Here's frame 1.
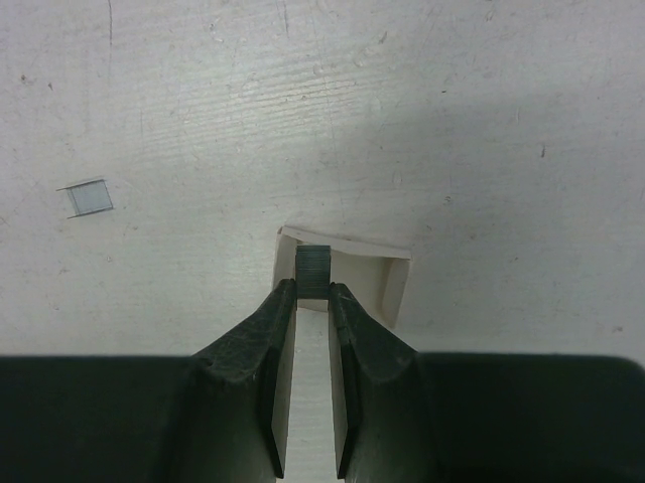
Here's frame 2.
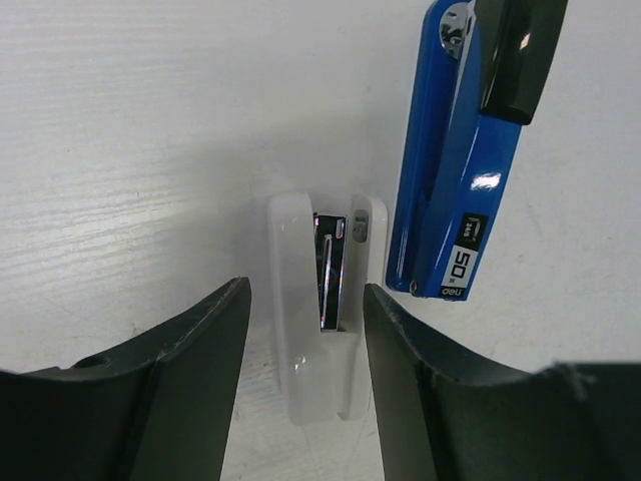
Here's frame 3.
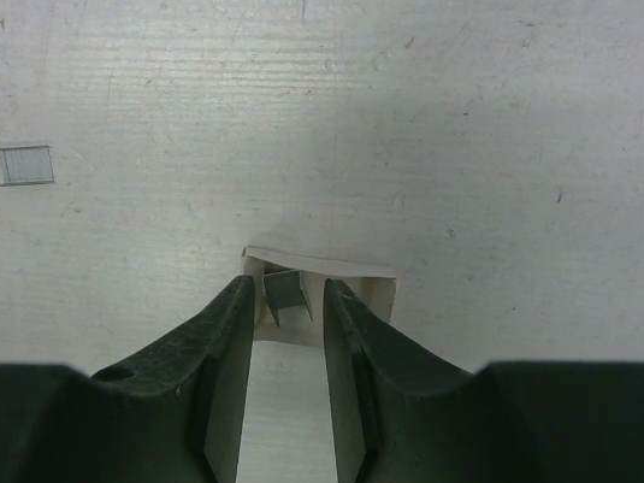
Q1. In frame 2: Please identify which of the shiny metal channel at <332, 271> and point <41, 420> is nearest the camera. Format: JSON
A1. {"value": "point <41, 420>"}

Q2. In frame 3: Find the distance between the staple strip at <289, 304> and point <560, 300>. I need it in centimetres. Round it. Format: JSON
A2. {"value_cm": 10}

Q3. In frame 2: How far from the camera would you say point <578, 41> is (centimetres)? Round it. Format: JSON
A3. {"value_cm": 22}

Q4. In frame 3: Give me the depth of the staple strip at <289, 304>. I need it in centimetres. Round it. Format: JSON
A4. {"value_cm": 17}

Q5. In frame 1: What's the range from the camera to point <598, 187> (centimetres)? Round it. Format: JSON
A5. {"value_cm": 15}

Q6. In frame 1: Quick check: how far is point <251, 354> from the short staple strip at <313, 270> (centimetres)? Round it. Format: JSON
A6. {"value_cm": 7}

